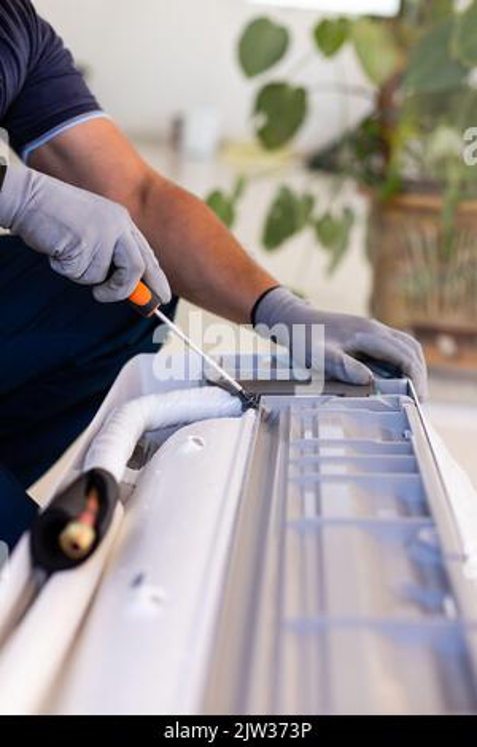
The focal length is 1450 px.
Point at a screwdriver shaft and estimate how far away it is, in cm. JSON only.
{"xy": [201, 352], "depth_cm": 138.6}
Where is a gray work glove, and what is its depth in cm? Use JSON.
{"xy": [339, 340], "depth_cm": 155.1}
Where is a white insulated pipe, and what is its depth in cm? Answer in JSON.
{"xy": [153, 420], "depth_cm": 129.1}
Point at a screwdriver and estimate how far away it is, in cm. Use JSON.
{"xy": [151, 309], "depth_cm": 138.7}
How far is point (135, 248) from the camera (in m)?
1.376
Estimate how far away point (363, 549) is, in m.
1.068
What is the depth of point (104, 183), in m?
1.707
